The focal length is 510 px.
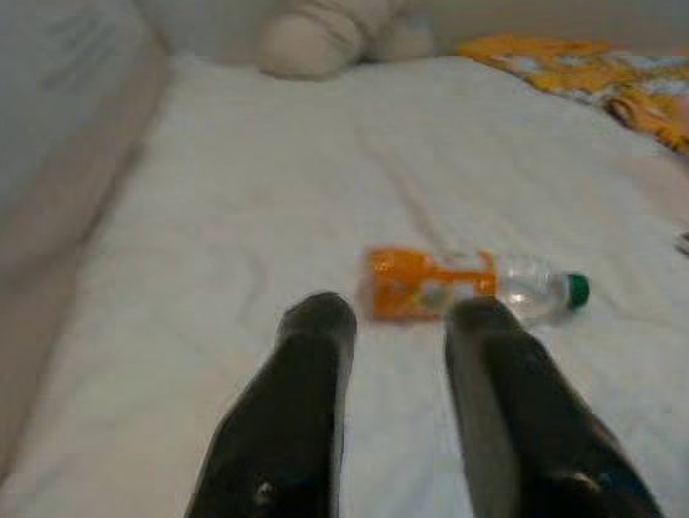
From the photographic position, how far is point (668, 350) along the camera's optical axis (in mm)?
392

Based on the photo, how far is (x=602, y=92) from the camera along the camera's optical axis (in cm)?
98.5

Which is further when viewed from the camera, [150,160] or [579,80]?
[579,80]

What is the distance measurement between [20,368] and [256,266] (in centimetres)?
20.0

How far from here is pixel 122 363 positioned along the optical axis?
36.3cm

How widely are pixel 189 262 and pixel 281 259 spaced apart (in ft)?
0.275

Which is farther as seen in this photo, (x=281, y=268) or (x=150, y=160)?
(x=150, y=160)

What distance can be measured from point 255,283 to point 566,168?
1.567 ft

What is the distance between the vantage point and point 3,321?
34.2cm

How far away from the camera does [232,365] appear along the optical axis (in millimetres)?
363

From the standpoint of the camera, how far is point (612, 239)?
533 millimetres

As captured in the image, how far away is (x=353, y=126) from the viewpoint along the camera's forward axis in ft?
2.675

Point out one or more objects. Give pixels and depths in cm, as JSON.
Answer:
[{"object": "green cap", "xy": [579, 291], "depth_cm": 41.2}]

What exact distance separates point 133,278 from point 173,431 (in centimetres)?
18.1

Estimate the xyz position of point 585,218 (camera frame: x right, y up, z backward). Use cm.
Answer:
(27.3, 4.6, -57.0)

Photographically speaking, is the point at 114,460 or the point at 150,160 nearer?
the point at 114,460

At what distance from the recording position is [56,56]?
0.553 meters

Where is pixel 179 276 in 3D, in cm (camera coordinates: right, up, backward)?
(-14.6, -1.6, -45.4)
